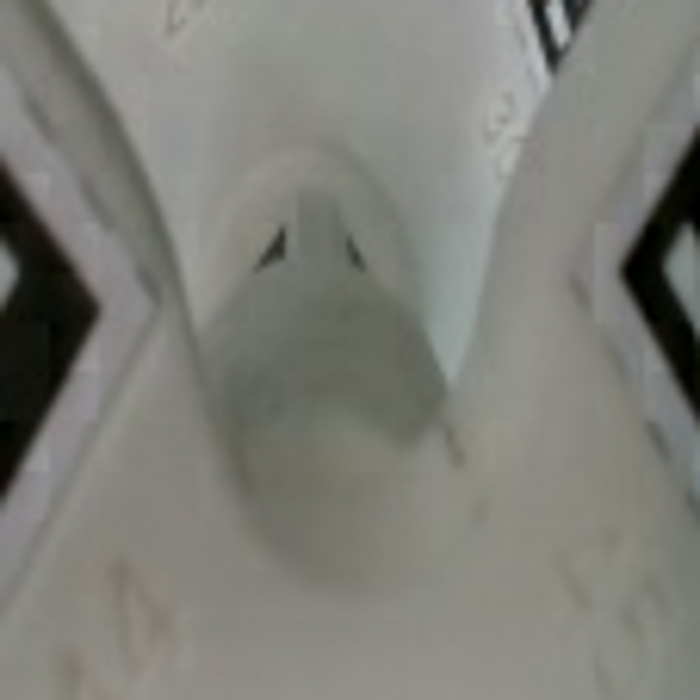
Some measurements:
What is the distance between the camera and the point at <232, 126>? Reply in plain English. The depth is 178 mm.
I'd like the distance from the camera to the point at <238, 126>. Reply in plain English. Depth: 178 mm.
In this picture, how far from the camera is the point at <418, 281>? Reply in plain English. Its depth is about 183 mm.
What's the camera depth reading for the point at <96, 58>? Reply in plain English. It's about 174 mm away.
